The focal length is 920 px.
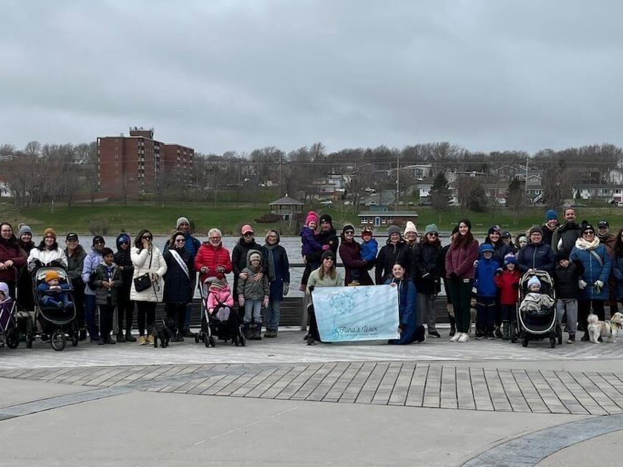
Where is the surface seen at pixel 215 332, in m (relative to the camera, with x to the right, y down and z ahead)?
(-1.31, 1.35, 12.49)

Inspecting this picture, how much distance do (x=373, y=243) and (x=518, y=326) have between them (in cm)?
268

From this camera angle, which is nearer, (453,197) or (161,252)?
(161,252)

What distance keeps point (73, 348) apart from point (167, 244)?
212 cm

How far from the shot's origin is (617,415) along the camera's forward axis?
25.3 feet

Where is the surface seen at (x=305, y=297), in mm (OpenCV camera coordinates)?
(-85, 964, 13820)

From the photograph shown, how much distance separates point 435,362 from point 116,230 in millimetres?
59192

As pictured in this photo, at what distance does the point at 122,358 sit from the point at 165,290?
178 cm

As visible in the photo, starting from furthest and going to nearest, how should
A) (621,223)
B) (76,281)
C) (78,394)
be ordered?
(621,223)
(76,281)
(78,394)

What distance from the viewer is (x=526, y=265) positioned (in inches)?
516

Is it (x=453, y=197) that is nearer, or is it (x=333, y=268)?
(x=333, y=268)

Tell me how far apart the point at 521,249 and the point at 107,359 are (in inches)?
236

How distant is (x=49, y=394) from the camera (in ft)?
28.2

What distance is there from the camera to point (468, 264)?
13.2 metres

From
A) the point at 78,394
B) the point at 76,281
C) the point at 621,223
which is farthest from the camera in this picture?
the point at 621,223

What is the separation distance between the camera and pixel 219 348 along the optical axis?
40.4 ft

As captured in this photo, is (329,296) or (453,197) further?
(453,197)

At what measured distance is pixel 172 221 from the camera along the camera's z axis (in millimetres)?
70568

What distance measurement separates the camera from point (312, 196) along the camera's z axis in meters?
75.1

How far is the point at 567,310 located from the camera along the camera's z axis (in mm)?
13137

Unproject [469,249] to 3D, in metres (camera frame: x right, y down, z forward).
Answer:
(2.25, 0.23, 13.22)

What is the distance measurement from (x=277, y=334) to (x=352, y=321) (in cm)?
138

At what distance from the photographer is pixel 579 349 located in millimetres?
12259
